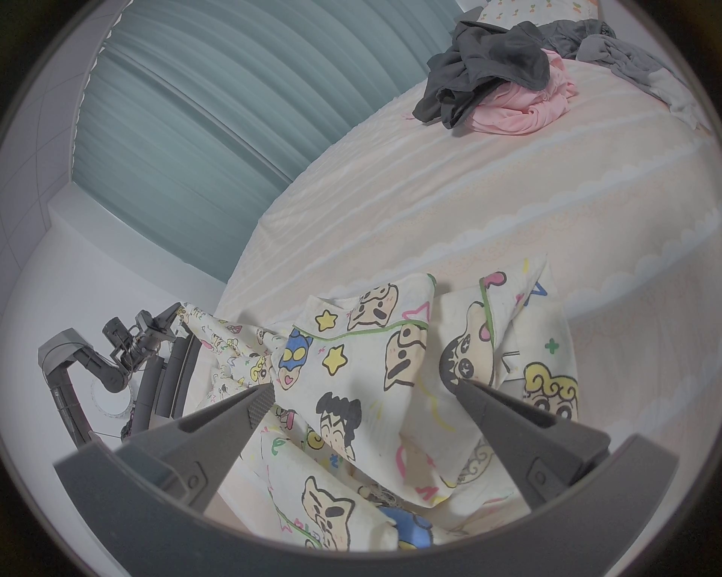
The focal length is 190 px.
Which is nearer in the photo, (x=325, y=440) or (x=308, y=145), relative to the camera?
(x=325, y=440)

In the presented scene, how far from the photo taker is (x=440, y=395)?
8.9cm

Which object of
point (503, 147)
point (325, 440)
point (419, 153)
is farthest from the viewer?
point (419, 153)

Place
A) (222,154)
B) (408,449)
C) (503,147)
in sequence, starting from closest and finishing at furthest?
(408,449) < (503,147) < (222,154)

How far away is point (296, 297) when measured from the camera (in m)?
0.290

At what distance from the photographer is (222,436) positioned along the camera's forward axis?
0.048 meters

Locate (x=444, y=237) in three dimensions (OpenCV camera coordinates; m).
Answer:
(0.075, -0.046, 0.162)

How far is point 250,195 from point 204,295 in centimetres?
134.2

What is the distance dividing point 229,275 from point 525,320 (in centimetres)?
257.7

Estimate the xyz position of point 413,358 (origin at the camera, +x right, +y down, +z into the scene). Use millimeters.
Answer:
(26, 35, 92)

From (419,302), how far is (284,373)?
0.474 feet

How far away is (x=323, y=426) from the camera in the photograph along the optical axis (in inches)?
4.48

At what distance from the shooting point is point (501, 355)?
0.095 m

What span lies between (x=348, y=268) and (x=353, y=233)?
6.3cm

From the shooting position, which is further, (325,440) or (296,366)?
(296,366)

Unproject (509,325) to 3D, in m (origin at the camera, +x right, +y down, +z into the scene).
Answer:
(0.090, 0.022, 0.099)

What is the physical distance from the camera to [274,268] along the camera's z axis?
445 mm

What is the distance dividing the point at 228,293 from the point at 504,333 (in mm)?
966

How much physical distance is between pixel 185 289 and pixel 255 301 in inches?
84.41

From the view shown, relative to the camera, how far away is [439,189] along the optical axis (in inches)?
7.67

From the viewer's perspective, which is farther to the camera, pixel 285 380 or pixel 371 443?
pixel 285 380

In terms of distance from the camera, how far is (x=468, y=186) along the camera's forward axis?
0.169 meters

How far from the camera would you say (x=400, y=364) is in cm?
9.5
